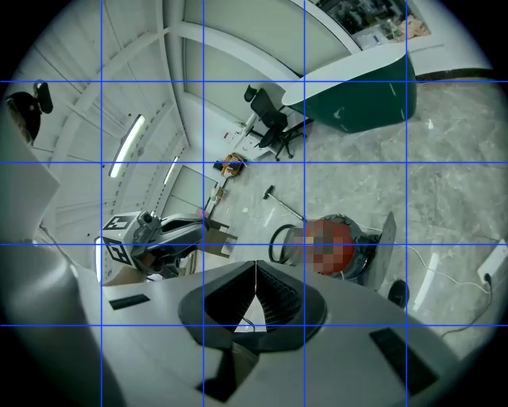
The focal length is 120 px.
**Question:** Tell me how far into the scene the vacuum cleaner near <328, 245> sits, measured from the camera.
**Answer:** From where the picture was taken, the vacuum cleaner near <328, 245> is about 0.407 metres away.

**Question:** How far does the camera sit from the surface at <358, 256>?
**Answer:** Along the camera's viewing axis, the surface at <358, 256> is 0.349 metres out.

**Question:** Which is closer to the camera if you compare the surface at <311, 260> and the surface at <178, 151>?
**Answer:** From the camera's viewpoint, the closer of the surface at <311, 260> and the surface at <178, 151> is the surface at <311, 260>.

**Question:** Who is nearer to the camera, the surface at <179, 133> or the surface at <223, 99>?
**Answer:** Of the surface at <223, 99> and the surface at <179, 133>, the one nearer the lens is the surface at <223, 99>.

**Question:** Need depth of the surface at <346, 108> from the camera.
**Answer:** The surface at <346, 108> appears at a camera distance of 0.676 metres.

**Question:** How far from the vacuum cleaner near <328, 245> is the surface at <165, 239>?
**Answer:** The distance of the surface at <165, 239> from the vacuum cleaner near <328, 245> is about 0.508 metres.

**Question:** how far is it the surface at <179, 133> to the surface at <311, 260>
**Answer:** Between the surface at <179, 133> and the surface at <311, 260>, the distance is 5.219 metres.

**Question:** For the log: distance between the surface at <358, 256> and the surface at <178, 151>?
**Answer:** The segment joining the surface at <358, 256> and the surface at <178, 151> has a length of 6.099 metres.

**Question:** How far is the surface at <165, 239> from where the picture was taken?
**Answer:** In camera coordinates, the surface at <165, 239> has a depth of 0.158 metres.

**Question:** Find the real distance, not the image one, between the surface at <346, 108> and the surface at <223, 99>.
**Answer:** Measured in 3D, the distance from the surface at <346, 108> to the surface at <223, 99> is 2.439 metres.

